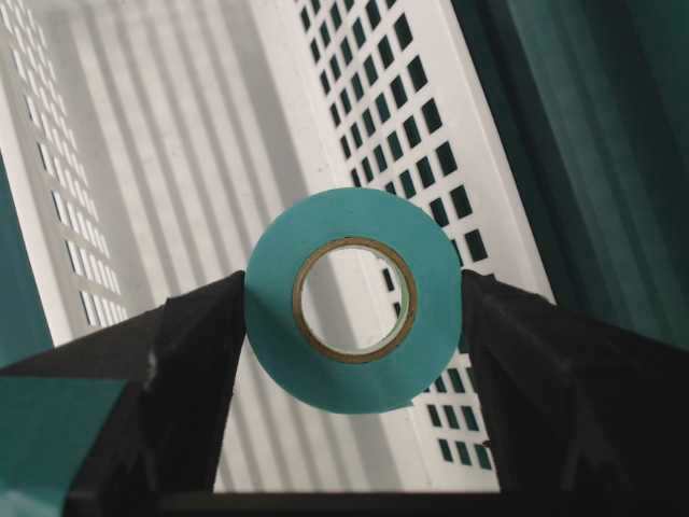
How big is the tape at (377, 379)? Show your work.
Real size: about 5.1 cm
Edge pixels: (353, 189), (353, 413)
Apparent size = 413 - 189 = 224 px
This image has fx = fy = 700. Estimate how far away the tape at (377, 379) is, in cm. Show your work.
Distance = focal length * real size / apparent size = 700 * 5.1 / 224 = 15.9 cm
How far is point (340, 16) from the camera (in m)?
0.297
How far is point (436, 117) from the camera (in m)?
0.249
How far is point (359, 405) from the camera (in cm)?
15.9
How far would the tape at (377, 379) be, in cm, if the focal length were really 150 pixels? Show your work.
Distance = focal length * real size / apparent size = 150 * 5.1 / 224 = 3.4 cm
